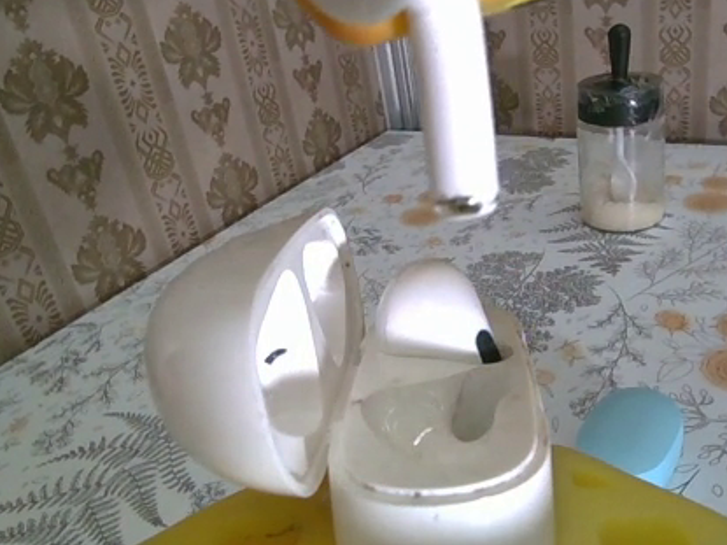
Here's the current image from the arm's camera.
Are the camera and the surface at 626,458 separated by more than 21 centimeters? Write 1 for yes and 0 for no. 1
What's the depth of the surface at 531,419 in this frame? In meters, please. 0.063 meters
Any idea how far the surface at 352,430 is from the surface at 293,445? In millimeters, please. 5 millimeters
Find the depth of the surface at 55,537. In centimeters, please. 34.4 centimeters
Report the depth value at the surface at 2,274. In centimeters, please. 50.9 centimeters
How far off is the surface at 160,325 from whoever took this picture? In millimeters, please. 65 millimeters
